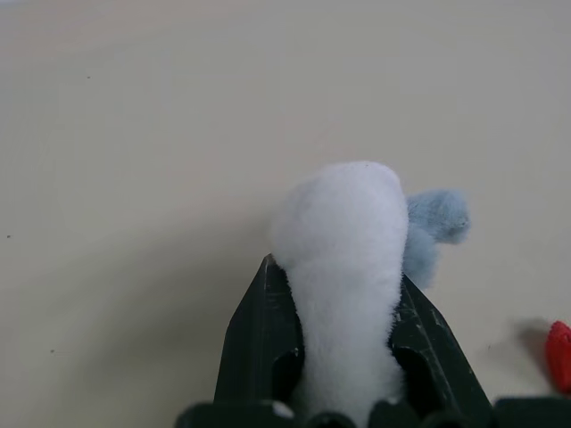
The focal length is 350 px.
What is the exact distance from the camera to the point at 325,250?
7.0 cm

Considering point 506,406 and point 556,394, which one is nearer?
point 506,406

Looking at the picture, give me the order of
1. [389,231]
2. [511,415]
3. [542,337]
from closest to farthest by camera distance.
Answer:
1. [511,415]
2. [389,231]
3. [542,337]

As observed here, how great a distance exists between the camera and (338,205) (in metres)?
0.073

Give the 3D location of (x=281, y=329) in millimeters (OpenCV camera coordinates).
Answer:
(-1, 20, 63)

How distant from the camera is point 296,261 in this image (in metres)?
0.074

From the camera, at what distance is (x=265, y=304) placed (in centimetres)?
6.8

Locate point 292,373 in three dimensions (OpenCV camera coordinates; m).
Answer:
(0.001, 0.027, 0.061)

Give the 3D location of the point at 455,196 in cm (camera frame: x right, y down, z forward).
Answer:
(5.1, -0.6, 10.4)

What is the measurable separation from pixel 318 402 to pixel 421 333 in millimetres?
22

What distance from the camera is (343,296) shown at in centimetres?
6.4

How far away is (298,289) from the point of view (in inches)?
2.73

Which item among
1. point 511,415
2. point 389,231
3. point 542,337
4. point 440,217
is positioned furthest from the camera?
point 542,337

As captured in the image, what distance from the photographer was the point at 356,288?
0.065 meters

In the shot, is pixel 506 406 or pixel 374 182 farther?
pixel 374 182

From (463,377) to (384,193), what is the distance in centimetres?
3.8

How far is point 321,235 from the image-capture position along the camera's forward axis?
7.1 cm

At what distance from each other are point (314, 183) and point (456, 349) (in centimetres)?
4.3

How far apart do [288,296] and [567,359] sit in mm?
118

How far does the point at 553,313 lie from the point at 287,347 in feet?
0.444

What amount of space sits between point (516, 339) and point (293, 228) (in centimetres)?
11.3

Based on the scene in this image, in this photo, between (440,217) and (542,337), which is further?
(542,337)

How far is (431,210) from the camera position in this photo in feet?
0.324
